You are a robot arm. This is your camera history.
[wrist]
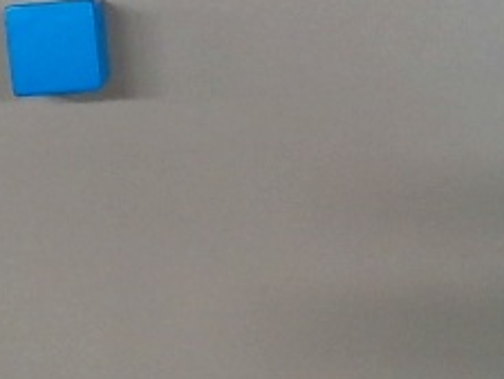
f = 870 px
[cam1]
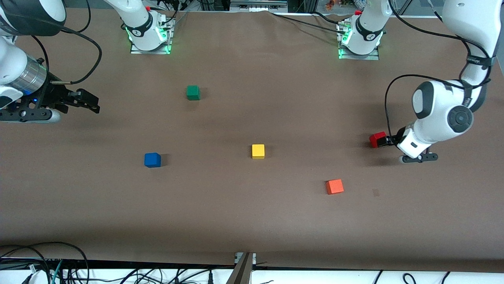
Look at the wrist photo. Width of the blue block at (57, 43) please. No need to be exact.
55 millimeters
